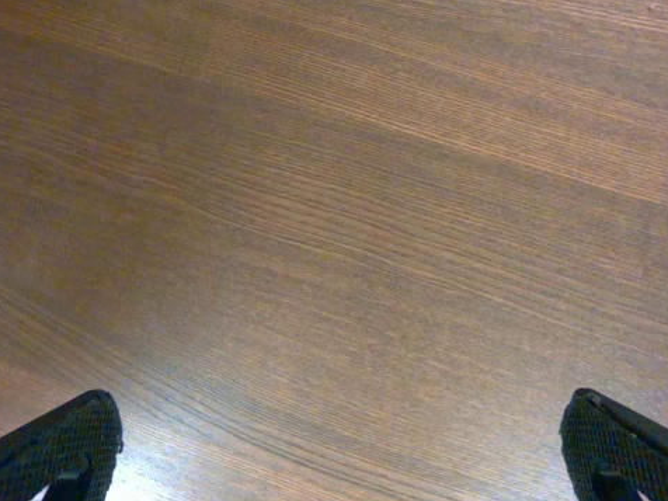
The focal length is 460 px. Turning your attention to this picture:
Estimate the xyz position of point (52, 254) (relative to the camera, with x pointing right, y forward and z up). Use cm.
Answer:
(-23.9, 39.3, -0.4)

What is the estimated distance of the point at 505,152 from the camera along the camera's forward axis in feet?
1.096

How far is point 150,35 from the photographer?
38.3 centimetres

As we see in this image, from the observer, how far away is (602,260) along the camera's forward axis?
0.322 metres

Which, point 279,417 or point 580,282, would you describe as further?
point 279,417

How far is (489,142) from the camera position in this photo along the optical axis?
33.6cm

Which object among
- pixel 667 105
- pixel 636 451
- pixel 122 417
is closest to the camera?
pixel 636 451

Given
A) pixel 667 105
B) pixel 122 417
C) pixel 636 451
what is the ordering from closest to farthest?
pixel 636 451 → pixel 667 105 → pixel 122 417

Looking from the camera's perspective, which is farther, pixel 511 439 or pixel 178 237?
pixel 178 237

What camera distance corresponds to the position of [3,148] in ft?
1.322

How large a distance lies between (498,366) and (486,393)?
0.072 feet

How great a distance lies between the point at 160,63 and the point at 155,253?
0.157 meters

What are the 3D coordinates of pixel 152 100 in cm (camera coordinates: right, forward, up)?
(-15.0, 38.1, 12.4)

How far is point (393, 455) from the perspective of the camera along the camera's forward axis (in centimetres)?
34.3

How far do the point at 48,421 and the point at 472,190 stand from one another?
0.310m

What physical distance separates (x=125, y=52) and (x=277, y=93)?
0.138m

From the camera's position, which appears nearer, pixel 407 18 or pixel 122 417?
pixel 407 18

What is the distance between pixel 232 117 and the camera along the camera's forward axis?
36.9 centimetres

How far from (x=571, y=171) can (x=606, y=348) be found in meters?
0.130

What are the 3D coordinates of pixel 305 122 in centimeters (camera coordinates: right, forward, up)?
(-2.2, 35.9, 10.0)

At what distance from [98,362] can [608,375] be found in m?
0.398

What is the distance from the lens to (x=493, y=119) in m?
0.336

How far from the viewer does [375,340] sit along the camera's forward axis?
1.138 ft
